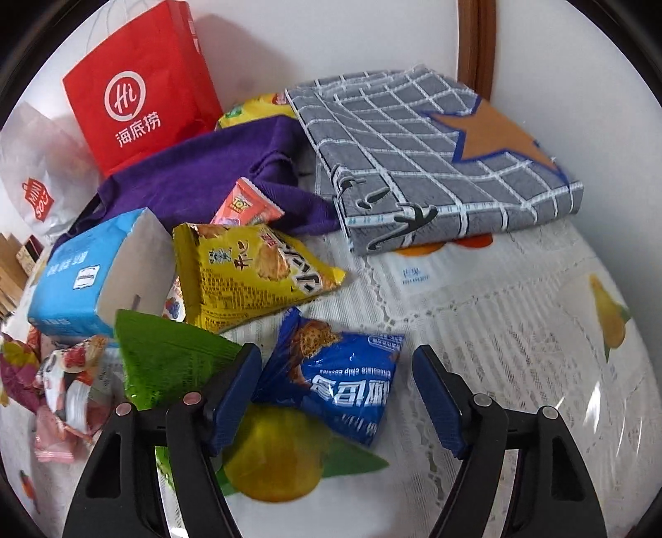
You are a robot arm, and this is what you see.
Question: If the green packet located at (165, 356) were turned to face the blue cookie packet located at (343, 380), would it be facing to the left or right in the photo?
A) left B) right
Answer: B) right

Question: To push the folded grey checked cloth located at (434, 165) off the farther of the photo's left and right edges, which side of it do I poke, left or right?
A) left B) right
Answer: B) right

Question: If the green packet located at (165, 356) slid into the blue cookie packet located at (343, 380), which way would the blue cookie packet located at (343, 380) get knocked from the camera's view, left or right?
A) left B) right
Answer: B) right

